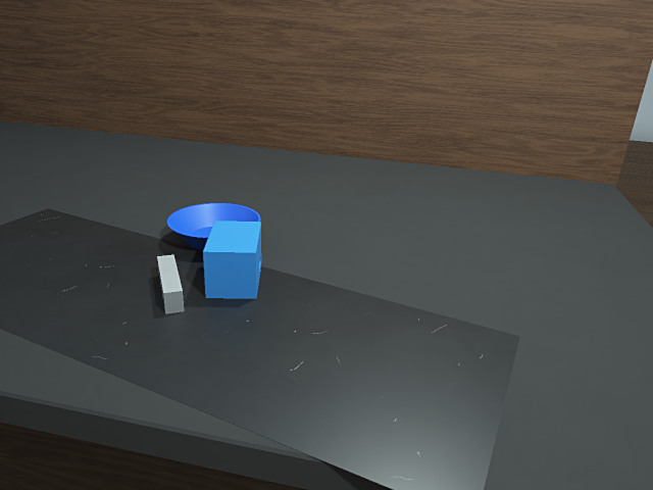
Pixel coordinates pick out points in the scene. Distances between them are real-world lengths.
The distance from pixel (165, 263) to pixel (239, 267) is 78 mm.
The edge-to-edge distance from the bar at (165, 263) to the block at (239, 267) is 21 mm.
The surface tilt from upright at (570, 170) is 0°.
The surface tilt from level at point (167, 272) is 0°.
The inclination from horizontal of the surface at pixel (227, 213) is 50°.
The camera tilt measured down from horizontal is 25°.
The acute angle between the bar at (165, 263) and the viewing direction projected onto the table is 22°.
